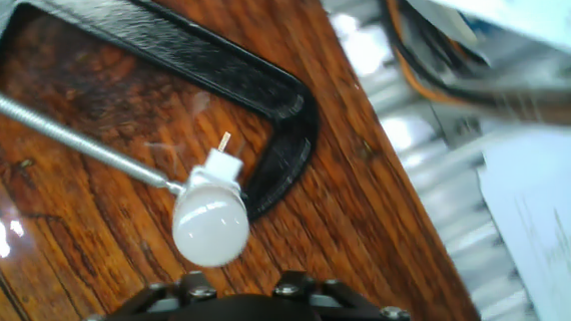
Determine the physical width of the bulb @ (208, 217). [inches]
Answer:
1.8 in
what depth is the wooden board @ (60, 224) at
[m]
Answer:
0.387 m
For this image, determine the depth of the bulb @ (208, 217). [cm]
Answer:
28.6 cm
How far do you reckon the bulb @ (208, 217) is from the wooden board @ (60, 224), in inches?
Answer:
6.7 in
